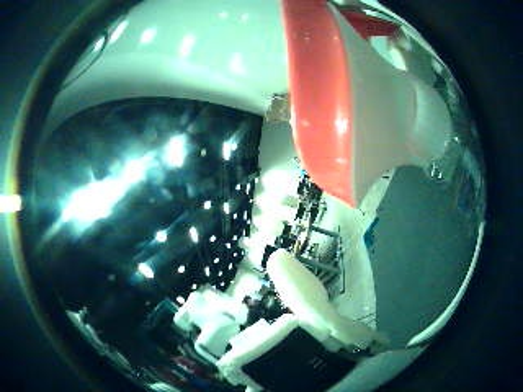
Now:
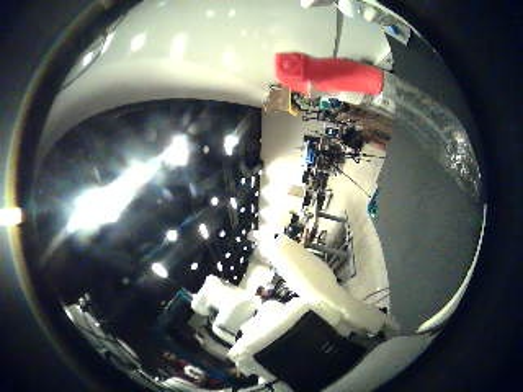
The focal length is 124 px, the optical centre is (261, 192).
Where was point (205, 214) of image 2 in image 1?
[197, 217]
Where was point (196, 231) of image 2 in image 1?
[187, 233]
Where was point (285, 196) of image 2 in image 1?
[279, 206]
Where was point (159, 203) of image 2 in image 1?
[153, 202]
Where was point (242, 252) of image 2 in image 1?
[231, 258]
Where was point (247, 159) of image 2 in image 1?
[244, 165]
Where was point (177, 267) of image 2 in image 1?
[164, 267]
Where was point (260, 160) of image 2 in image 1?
[257, 168]
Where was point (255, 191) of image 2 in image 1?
[250, 198]
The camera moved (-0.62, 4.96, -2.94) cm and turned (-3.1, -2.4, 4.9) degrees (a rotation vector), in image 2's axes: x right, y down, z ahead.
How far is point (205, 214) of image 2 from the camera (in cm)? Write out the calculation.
In image 1: (197, 217)
Lens distortion: too large to triangulate
Depth by eye: about 365.9 cm
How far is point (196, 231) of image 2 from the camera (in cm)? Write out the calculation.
In image 1: (187, 233)
Lens distortion: too large to triangulate
Depth by eye: about 348.8 cm
